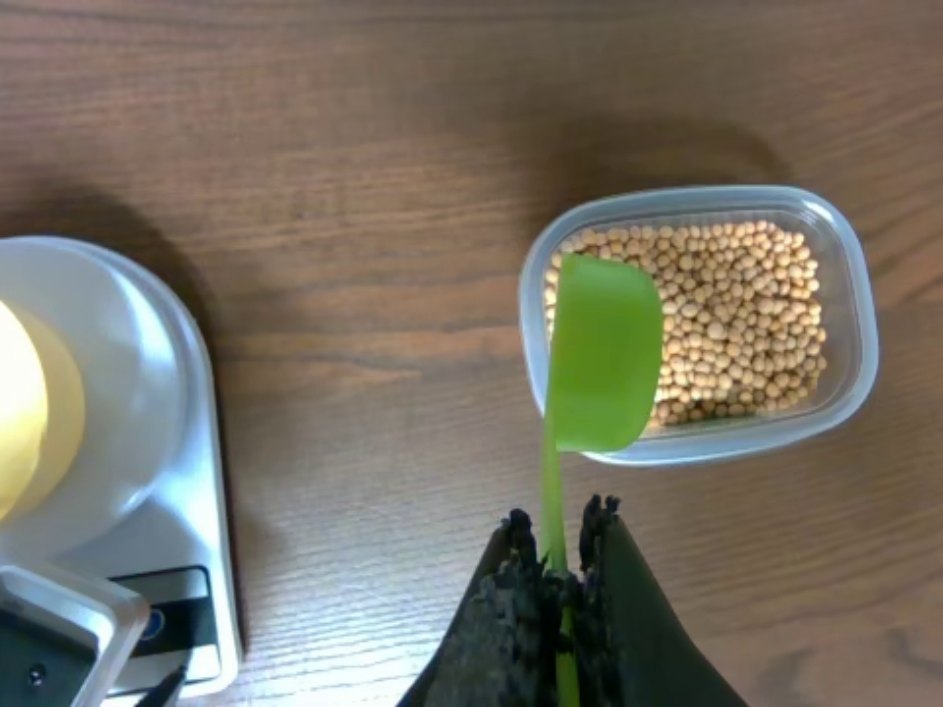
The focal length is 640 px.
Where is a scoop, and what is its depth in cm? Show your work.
Pixel: (608, 334)
Endpoints: (544, 411), (646, 421)
Size in pixels = sqrt((646 - 544)^2 + (421 - 411)^2) = 102 px
Real size ≈ 2.0 cm
Depth = focal length * real size / size in pixels = 640 * 2.0 / 102 = 12.5 cm
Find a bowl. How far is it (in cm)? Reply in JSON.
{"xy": [708, 440], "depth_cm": 27.8}
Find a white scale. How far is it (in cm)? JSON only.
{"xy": [126, 523], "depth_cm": 29.0}
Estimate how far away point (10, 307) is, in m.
0.23
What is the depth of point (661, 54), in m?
0.37
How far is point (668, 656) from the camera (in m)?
0.06
